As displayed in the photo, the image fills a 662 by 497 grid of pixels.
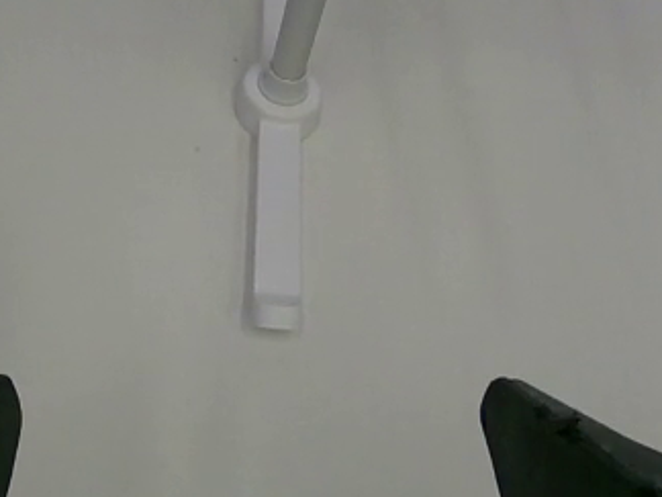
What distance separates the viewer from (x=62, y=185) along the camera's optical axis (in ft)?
1.694

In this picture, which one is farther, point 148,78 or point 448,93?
point 448,93

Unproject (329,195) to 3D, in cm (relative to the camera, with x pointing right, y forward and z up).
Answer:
(-0.2, 55.5, 3.6)

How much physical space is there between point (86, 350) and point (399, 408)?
19.0cm

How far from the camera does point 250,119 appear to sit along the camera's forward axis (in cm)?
56.1

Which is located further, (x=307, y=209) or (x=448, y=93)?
(x=448, y=93)

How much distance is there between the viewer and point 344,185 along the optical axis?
1.842 ft

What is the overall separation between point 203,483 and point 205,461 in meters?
0.013

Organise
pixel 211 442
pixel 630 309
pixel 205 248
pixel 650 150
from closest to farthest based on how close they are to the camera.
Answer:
pixel 211 442
pixel 205 248
pixel 630 309
pixel 650 150

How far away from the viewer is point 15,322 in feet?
1.506

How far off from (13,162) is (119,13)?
0.159 metres

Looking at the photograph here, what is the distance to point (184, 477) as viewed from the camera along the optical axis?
1.413ft

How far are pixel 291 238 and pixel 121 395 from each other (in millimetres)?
144

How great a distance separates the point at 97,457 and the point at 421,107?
0.351 meters

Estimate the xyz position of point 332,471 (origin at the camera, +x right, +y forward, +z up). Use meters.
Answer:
(0.000, 0.449, -0.127)

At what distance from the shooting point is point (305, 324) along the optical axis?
496mm

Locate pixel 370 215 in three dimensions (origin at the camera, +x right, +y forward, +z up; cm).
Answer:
(2.6, 55.2, 2.2)

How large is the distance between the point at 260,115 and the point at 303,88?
35mm

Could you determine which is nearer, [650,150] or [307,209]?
[307,209]

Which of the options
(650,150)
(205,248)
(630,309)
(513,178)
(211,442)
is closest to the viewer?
(211,442)

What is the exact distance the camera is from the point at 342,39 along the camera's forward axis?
63.8 centimetres

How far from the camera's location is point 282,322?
477 mm

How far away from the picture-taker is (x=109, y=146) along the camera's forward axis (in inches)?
21.26
